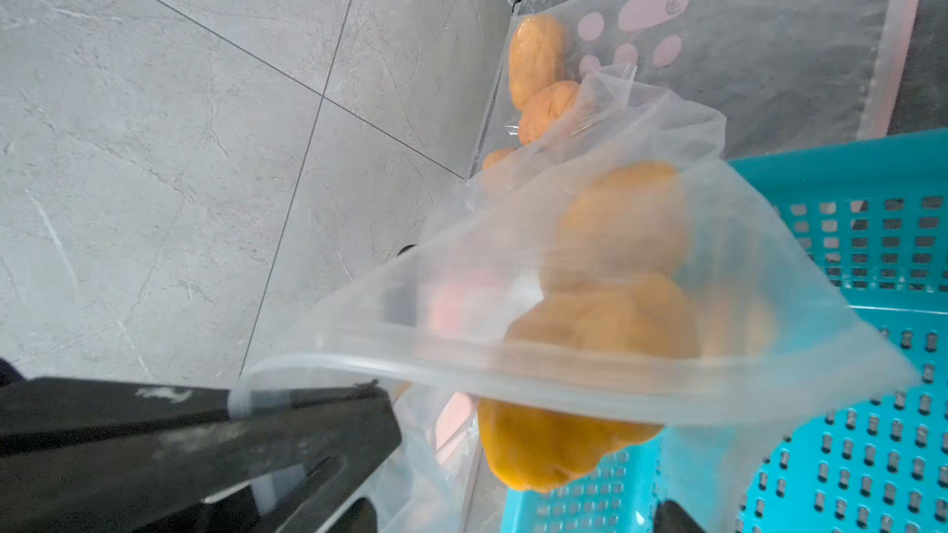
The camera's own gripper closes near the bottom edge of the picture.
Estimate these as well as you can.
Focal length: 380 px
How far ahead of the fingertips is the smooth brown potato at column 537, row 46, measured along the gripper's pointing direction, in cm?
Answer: 39 cm.
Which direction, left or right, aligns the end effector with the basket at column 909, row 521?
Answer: Right.
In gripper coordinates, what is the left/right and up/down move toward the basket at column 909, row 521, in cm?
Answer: 19 cm to the right / 9 cm down.
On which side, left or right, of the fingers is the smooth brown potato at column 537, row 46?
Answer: Right.
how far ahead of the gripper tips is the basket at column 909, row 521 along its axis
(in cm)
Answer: 6 cm.
